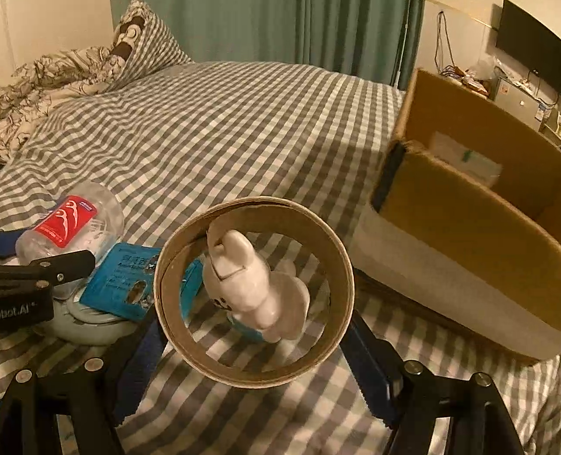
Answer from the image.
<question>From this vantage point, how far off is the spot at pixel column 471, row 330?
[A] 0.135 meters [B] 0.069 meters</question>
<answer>A</answer>
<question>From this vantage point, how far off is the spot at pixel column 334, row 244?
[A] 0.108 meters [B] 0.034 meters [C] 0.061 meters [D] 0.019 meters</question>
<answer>A</answer>
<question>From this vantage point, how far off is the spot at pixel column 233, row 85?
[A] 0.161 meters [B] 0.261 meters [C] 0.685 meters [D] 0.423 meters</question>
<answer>D</answer>
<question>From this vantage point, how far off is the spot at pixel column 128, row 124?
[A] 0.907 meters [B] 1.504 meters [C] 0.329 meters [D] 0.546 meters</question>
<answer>C</answer>
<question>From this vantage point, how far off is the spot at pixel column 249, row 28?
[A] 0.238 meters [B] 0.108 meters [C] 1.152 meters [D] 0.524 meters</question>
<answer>C</answer>
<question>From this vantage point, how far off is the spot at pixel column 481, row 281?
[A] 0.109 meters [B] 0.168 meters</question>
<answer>A</answer>
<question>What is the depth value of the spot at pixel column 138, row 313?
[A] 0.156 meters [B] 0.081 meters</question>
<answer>A</answer>
